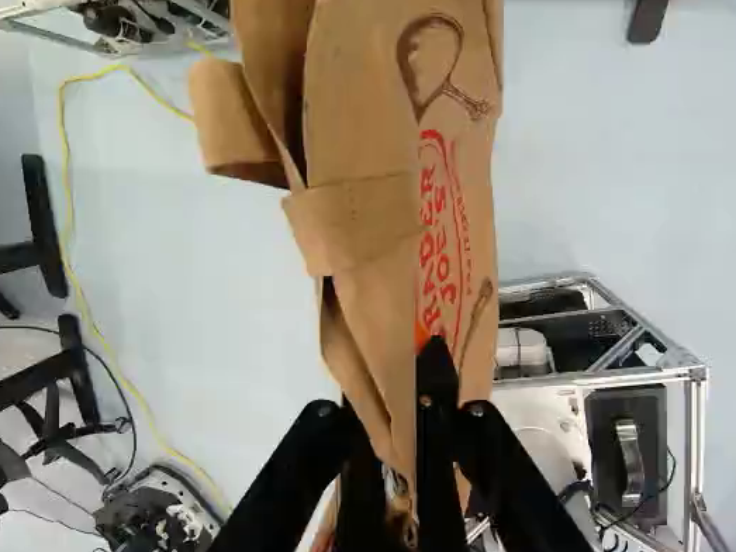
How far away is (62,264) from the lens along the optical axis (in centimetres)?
158.8

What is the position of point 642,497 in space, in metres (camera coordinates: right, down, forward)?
(0.504, 0.409, 0.566)

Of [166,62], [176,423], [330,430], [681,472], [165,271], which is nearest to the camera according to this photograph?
[330,430]

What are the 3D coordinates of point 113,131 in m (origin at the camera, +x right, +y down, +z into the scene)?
(-0.961, -0.548, 1.340)

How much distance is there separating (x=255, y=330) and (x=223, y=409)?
459 millimetres

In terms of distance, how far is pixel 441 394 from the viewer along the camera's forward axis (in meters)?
0.139

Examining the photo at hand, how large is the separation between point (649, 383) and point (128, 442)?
7.299 feet

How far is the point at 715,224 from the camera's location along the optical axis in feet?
2.790

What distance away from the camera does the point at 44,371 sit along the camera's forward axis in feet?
5.168

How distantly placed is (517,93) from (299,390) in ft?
4.422

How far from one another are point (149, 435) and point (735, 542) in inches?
100.78

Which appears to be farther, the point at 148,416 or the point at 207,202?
the point at 148,416

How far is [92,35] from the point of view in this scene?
1.240 meters

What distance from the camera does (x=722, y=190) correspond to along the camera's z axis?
824mm

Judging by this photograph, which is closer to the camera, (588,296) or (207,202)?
(588,296)

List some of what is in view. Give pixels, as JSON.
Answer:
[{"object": "brown paper bag", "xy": [400, 155]}]

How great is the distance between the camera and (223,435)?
1.639 m

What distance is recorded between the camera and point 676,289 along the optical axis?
36.51 inches
